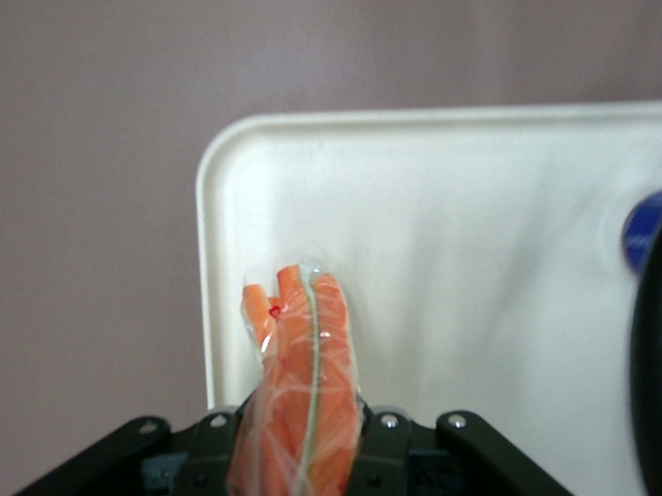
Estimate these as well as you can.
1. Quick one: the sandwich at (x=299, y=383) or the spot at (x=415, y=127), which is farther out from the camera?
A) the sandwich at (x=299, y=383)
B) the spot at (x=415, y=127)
B
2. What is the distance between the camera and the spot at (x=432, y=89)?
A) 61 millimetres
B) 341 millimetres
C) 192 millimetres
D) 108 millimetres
C
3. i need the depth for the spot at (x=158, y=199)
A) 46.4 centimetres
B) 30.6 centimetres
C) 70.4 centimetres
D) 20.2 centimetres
D
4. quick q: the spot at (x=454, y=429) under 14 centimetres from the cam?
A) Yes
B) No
A
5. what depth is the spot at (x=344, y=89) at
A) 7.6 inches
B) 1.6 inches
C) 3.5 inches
A
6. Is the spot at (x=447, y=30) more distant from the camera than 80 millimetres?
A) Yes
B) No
A
